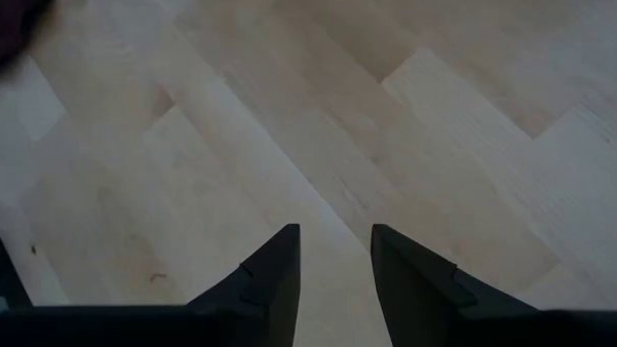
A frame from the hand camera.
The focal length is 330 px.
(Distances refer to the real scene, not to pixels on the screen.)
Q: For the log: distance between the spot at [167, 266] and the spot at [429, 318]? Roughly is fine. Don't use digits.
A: Two hundred thirty-eight millimetres
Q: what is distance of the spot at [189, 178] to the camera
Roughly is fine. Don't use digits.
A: Two hundred sixty-seven millimetres
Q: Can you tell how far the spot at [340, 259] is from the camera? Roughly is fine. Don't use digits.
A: Two hundred thirty-two millimetres
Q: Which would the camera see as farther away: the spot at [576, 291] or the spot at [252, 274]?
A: The spot at [576, 291]
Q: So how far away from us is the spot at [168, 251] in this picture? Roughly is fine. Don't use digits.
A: Two hundred fifty-nine millimetres
